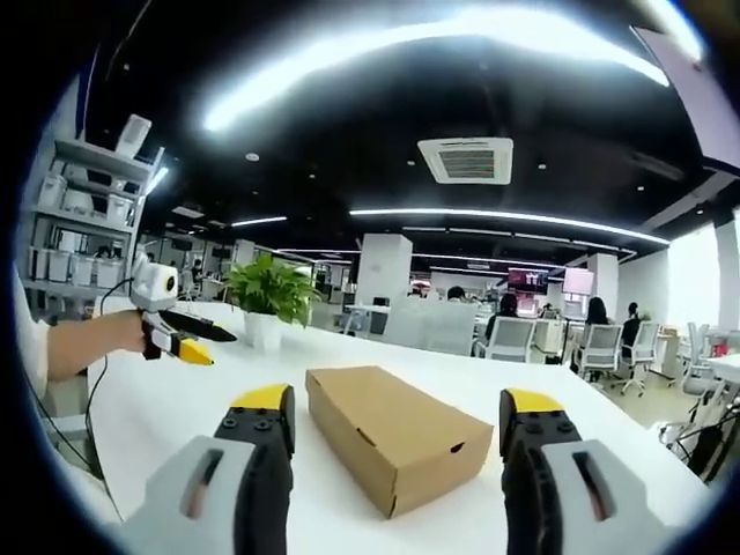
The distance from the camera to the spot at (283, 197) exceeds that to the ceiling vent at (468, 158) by 1.69m.
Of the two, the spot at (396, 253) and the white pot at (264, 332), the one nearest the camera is the white pot at (264, 332).
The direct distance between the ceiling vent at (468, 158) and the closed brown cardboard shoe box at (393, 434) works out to 2.61m.
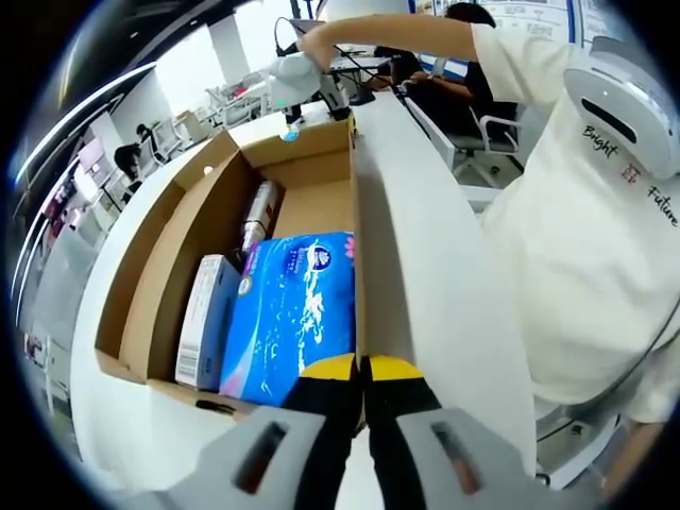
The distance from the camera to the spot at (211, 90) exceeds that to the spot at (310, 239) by 1.40m.
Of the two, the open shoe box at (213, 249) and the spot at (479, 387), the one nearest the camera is the spot at (479, 387).
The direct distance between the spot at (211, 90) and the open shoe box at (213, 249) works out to 2.72m.
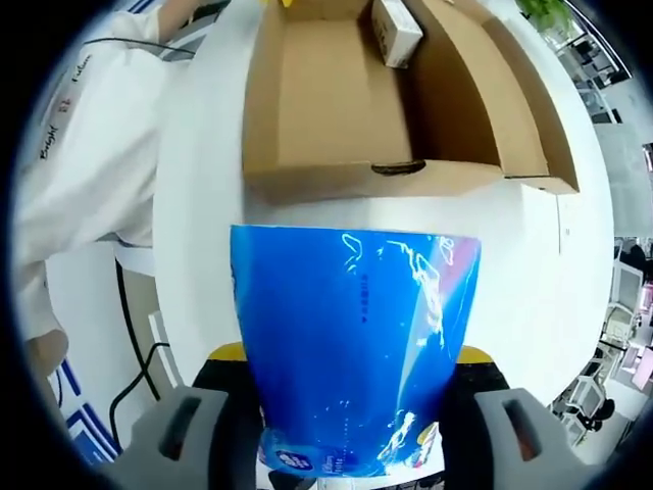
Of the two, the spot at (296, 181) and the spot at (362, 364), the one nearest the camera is the spot at (362, 364).
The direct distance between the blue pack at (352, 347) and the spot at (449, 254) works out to 0.05m.
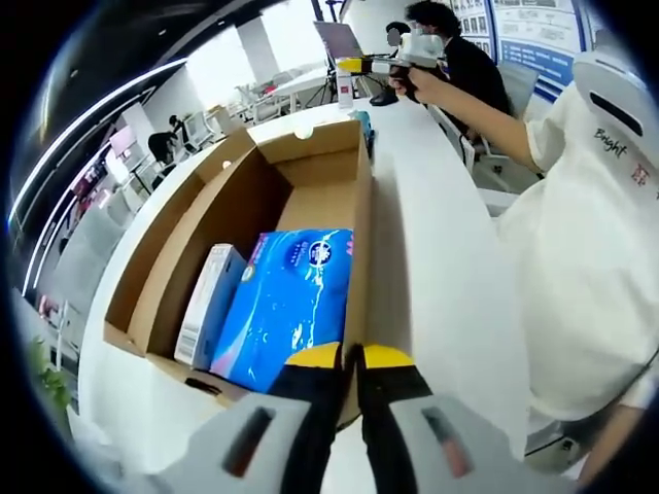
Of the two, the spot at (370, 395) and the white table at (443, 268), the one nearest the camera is the spot at (370, 395).
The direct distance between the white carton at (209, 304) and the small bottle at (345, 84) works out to 0.42m.
